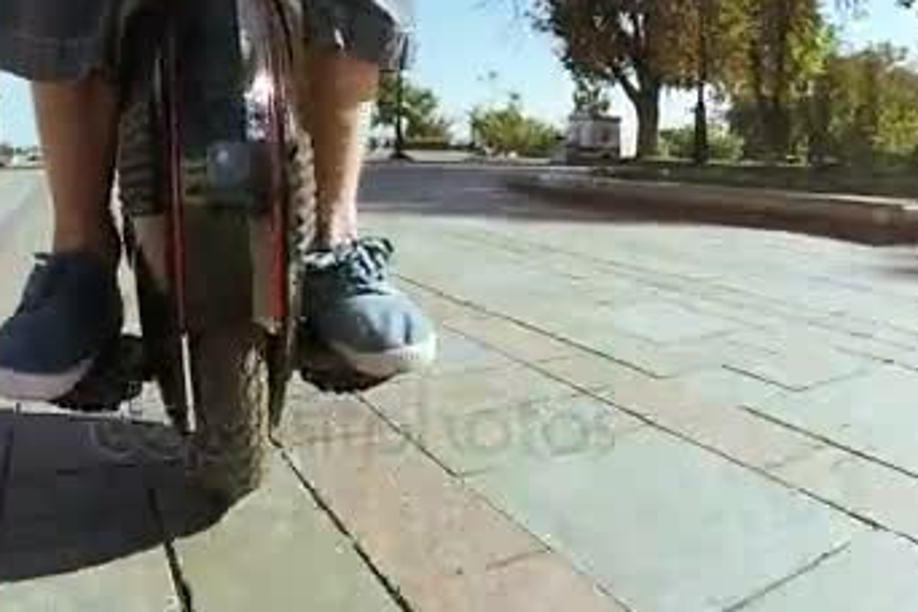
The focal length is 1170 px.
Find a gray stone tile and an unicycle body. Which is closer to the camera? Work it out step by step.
Gray stone tile: pixel (669, 524), depth ≈ 111.0 cm
Unicycle body: pixel (210, 202), depth ≈ 93.8 cm
Depths: 93.8 < 111.0
Closer: unicycle body
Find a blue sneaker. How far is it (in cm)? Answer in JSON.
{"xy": [55, 328], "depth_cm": 101.8}
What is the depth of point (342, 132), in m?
1.139
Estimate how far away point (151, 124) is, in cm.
98.8
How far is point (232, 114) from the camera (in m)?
0.948
